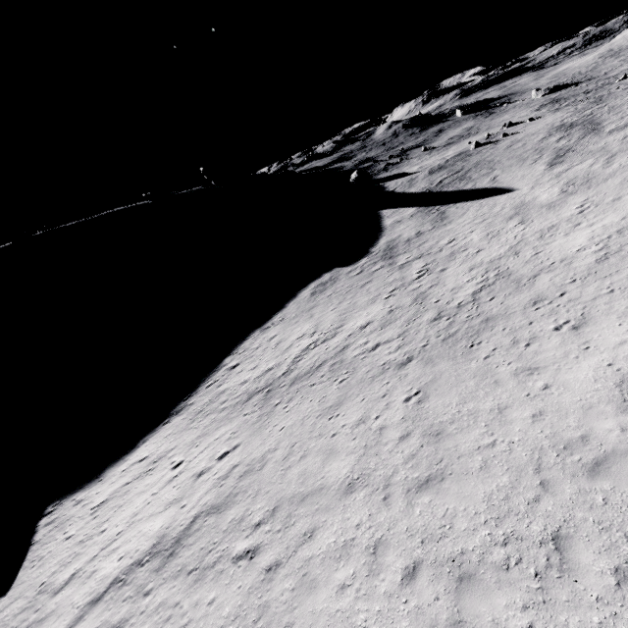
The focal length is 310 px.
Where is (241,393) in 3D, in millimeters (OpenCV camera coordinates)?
(-4727, 5241, 20578)

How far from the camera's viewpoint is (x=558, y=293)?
572 inches

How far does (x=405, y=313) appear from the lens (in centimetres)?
1952

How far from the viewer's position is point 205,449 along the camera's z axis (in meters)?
17.1

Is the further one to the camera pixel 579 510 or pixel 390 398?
pixel 390 398

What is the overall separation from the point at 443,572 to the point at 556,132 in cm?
5185

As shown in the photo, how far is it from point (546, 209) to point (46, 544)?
127 feet

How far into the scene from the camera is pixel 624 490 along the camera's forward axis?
7090mm

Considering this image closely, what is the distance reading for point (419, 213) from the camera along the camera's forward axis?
3988cm

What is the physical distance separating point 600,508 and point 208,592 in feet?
35.5

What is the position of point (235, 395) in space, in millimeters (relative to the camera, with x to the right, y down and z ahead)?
(-5155, 5414, 20750)

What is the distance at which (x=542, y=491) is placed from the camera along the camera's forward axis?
7.79m

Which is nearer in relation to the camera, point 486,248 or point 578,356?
point 578,356

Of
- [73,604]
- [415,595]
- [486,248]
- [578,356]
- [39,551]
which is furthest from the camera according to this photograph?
[486,248]

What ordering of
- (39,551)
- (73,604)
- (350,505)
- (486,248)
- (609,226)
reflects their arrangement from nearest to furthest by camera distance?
(350,505)
(73,604)
(39,551)
(609,226)
(486,248)

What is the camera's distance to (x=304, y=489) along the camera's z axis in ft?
37.0

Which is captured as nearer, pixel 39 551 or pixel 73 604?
pixel 73 604

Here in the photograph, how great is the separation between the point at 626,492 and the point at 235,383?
2001cm

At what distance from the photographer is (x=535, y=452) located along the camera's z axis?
8.66m

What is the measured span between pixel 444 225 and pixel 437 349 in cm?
2248

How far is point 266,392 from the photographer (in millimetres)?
19094

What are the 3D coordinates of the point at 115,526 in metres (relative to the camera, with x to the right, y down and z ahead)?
(-9.58, 10.24, 15.13)

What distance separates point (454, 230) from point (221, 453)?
27.7m
